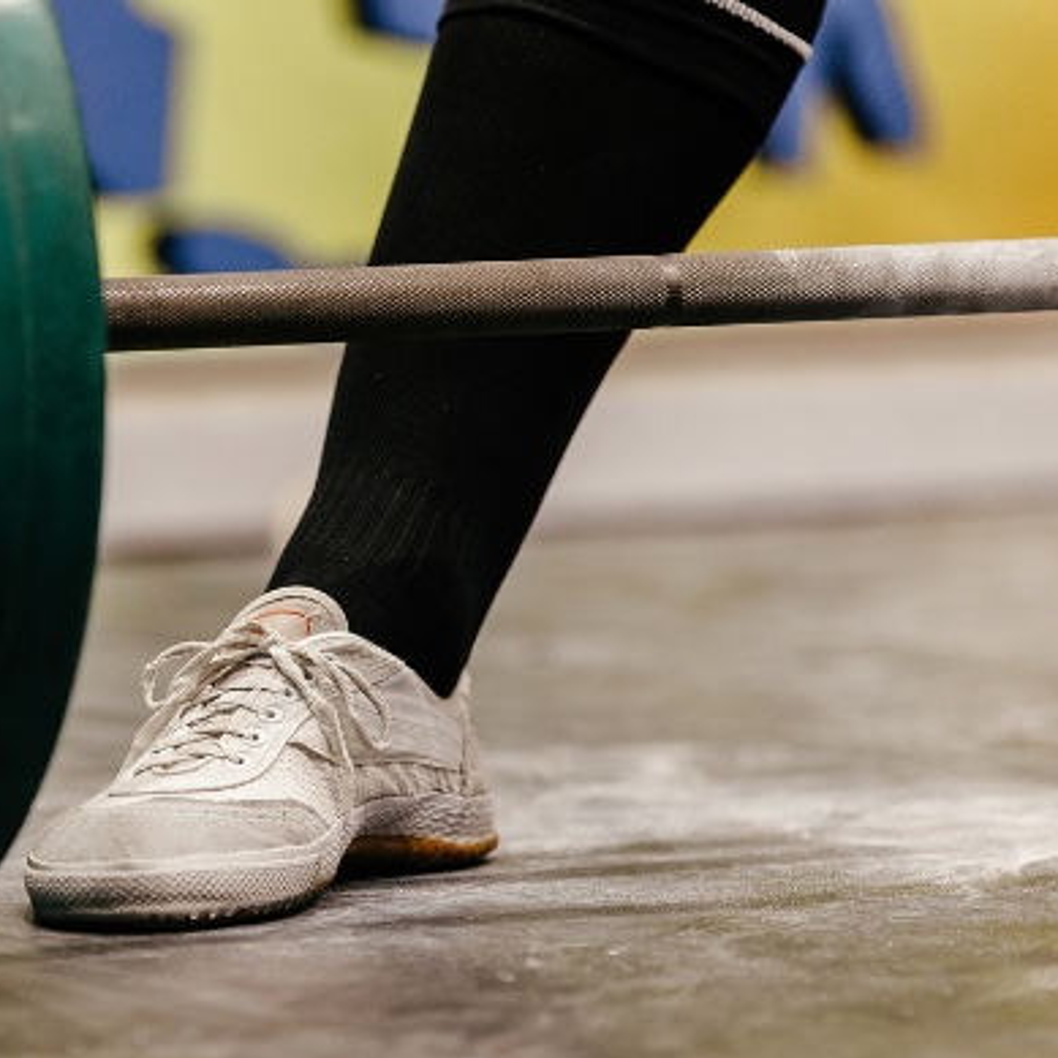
Any idea how wide the white sneaker at (270,779) is? Round it. ~0.1 metres.
what depth is the white sneaker at (270,779) at
Round it. ~1.9 metres.
